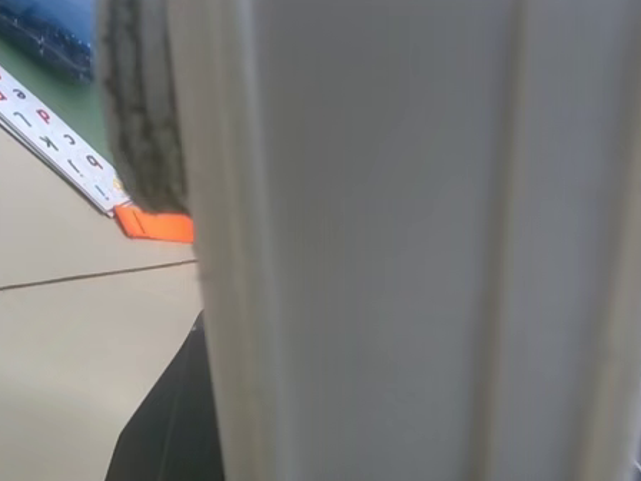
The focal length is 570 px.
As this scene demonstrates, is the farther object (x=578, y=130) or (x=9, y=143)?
(x=9, y=143)

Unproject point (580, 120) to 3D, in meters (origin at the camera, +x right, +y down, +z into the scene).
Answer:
(0.020, -0.009, 0.045)

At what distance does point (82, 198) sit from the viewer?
38.9cm

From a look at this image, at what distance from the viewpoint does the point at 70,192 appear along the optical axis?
1.260 ft

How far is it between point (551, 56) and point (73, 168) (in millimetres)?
410

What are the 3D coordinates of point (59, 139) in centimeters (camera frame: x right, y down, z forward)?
(-19.7, -7.6, 41.2)

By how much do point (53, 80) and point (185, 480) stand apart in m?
0.487

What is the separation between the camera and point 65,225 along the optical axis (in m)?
0.356

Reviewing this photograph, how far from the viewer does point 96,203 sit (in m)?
0.392

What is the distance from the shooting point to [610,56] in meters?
0.044

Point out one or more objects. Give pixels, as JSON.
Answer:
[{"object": "white box", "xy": [431, 269]}]

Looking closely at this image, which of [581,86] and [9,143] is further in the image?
[9,143]

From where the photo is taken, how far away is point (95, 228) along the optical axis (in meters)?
0.376

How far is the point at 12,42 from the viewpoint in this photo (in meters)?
0.461

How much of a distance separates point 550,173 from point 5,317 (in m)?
0.288

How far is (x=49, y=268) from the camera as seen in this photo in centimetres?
31.6

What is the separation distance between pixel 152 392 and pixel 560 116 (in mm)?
51
